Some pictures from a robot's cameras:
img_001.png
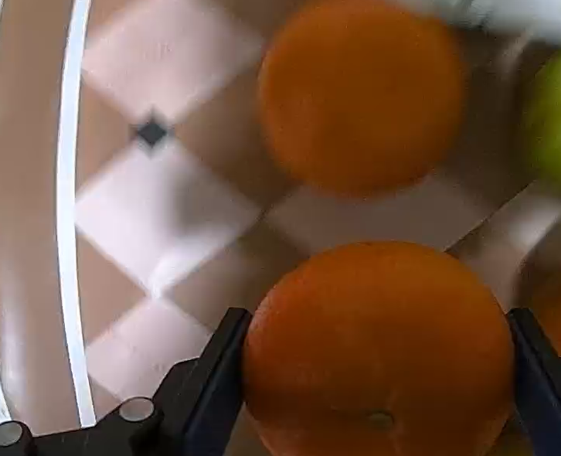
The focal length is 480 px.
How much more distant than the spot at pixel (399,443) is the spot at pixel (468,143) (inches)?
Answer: 2.6
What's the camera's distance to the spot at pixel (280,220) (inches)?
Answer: 6.3
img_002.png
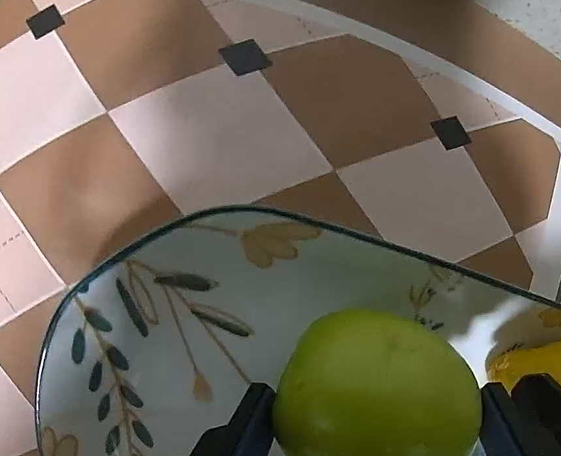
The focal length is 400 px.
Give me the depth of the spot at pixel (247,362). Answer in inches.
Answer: 5.0
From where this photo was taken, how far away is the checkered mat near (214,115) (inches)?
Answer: 5.1
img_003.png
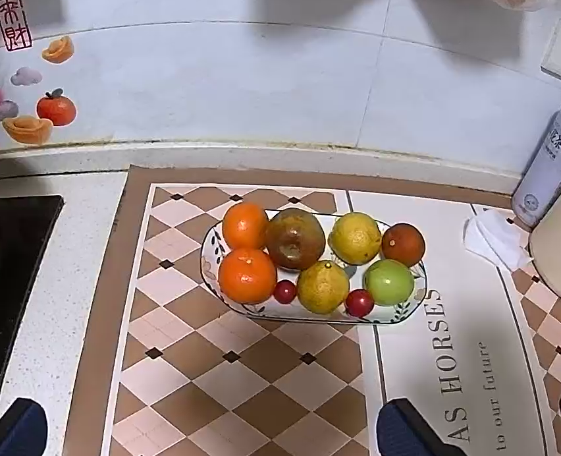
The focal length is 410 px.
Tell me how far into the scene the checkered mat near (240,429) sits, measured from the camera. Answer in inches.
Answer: 14.0
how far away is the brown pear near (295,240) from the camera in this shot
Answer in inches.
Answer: 16.1
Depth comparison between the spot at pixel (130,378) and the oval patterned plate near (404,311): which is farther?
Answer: oval patterned plate near (404,311)
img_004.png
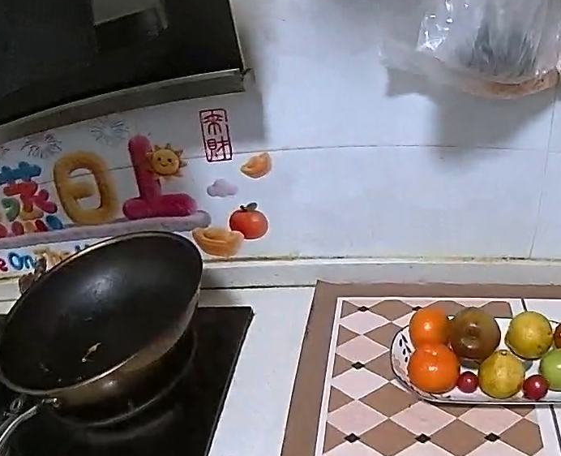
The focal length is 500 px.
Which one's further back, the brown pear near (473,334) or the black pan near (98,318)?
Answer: black pan
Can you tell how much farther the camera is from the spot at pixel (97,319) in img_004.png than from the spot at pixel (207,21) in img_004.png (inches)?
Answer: 6.5
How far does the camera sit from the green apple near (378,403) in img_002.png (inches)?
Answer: 3.2
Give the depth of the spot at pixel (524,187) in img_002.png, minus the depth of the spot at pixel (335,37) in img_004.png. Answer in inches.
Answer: -18.3
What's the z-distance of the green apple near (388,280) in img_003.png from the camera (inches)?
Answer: 17.2
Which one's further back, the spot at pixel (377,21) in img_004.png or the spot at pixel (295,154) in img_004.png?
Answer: spot at pixel (295,154) in img_004.png
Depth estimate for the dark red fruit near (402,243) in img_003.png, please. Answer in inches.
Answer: 18.1
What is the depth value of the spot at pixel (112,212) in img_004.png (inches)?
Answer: 32.2
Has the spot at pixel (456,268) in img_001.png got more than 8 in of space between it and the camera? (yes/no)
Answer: No.
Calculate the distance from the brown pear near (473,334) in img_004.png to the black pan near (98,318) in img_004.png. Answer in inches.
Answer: 20.7
